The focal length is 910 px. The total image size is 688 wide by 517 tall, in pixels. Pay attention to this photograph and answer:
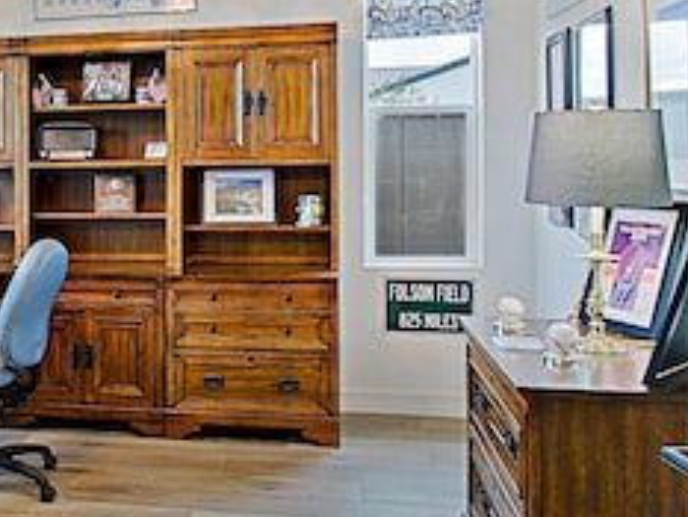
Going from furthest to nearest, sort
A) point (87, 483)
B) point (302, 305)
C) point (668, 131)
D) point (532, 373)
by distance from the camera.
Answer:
point (302, 305) > point (87, 483) > point (668, 131) > point (532, 373)

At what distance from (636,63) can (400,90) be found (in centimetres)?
184

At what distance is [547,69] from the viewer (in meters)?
4.65

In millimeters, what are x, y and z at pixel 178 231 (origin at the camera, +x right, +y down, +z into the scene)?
(-845, -136, 4608)

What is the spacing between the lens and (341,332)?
503 cm

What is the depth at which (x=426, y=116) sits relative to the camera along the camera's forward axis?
16.7ft

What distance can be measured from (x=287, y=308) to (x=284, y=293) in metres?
0.07

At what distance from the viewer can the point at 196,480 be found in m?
3.94

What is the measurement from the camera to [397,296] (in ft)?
16.8

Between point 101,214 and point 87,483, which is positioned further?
point 101,214

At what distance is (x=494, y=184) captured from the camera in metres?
5.03

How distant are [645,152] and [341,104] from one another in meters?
2.59

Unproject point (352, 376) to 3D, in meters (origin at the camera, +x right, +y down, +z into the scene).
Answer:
(0.01, 0.62, 5.17)

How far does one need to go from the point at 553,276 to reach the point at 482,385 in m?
1.76

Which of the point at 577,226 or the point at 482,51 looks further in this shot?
the point at 482,51

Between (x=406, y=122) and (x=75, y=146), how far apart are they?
180cm

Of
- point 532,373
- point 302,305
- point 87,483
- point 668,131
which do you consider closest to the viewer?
point 532,373

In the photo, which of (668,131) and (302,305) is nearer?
(668,131)

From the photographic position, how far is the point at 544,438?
7.59 ft

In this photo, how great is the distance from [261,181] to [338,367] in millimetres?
1035

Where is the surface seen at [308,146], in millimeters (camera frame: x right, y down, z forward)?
(-191, -570, 4639)

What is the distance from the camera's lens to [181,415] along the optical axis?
4568 millimetres

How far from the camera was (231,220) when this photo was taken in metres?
4.82
